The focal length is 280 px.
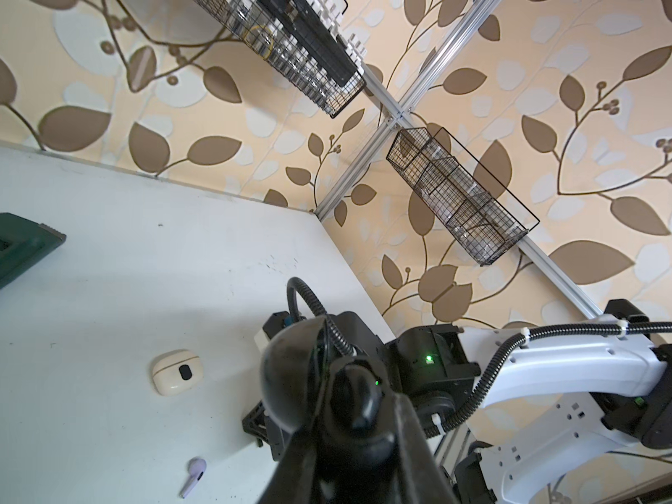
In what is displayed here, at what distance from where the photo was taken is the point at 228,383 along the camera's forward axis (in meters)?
0.412

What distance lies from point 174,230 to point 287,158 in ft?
1.155

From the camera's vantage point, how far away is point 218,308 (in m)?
0.484

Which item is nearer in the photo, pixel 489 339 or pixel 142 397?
pixel 489 339

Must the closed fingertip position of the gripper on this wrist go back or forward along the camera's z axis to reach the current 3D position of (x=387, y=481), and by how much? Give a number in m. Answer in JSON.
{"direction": "back", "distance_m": 0.028}

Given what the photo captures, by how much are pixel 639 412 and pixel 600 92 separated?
2.143ft

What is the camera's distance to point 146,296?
0.424 meters

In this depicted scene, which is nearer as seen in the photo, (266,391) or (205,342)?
(266,391)

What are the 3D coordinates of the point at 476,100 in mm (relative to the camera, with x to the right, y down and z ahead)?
(388, -388, 742)

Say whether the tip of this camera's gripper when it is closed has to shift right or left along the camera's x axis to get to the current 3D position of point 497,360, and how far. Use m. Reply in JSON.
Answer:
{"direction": "right", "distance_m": 0.143}

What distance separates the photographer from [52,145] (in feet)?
1.638

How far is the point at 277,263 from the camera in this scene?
66.7 cm

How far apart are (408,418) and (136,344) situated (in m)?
0.404

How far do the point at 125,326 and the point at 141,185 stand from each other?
290 millimetres

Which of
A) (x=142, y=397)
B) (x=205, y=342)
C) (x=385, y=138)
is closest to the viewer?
(x=142, y=397)

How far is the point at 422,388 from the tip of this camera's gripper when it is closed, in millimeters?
181

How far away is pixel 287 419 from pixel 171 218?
1.836 feet

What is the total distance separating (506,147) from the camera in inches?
27.28

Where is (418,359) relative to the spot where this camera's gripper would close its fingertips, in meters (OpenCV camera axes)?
(0.075, 0.048, 0.176)

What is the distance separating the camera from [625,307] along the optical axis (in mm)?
282

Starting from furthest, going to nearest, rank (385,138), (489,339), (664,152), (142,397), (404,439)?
(385,138) → (664,152) → (142,397) → (489,339) → (404,439)

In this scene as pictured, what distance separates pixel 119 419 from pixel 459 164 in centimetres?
79.7

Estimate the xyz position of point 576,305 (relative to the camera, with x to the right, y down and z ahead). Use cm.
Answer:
(53.2, 11.0, 57.9)

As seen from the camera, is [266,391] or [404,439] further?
[266,391]

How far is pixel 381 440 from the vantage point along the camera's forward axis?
65 millimetres

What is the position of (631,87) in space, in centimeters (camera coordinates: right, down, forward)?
(63.9, -33.1, 55.5)

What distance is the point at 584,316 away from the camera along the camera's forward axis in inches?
23.22
